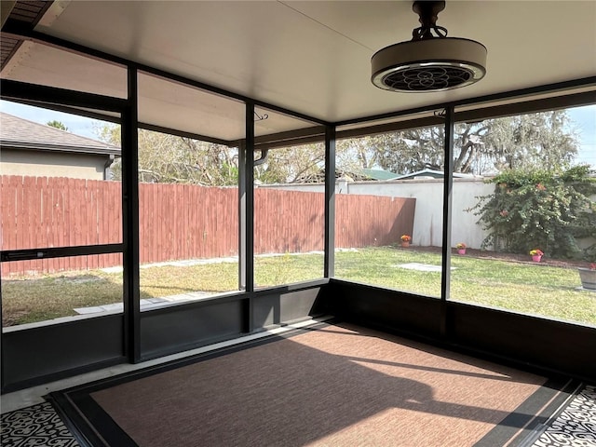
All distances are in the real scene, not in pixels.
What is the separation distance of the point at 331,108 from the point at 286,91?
71 cm

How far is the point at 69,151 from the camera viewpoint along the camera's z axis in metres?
2.97

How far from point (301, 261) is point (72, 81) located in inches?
163

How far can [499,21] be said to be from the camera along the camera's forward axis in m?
2.16

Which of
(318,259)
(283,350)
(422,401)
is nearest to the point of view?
(422,401)

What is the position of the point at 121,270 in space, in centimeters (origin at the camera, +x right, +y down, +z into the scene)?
(-139, 37, 310)

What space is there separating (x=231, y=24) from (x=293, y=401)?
2.37m

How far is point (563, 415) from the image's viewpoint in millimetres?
2449

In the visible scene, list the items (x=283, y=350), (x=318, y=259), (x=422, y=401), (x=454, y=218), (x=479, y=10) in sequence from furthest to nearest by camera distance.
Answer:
(x=454, y=218) > (x=318, y=259) > (x=283, y=350) > (x=422, y=401) > (x=479, y=10)

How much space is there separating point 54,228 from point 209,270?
260 centimetres

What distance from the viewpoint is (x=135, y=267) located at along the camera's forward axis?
310 cm

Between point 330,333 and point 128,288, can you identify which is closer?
point 128,288

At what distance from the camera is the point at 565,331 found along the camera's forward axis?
3088mm

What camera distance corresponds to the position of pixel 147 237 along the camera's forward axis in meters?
4.55

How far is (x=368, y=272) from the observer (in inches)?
292

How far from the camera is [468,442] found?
2.15m

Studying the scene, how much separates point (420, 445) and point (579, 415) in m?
1.14

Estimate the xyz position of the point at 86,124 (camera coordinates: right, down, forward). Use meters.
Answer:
(-1.58, -0.74, 2.94)

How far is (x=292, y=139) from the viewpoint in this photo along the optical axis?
16.7 feet

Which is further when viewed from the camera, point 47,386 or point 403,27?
point 47,386

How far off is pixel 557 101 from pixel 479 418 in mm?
2600

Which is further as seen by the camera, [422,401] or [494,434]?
[422,401]

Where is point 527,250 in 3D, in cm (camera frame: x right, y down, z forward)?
(447, 52, 768)
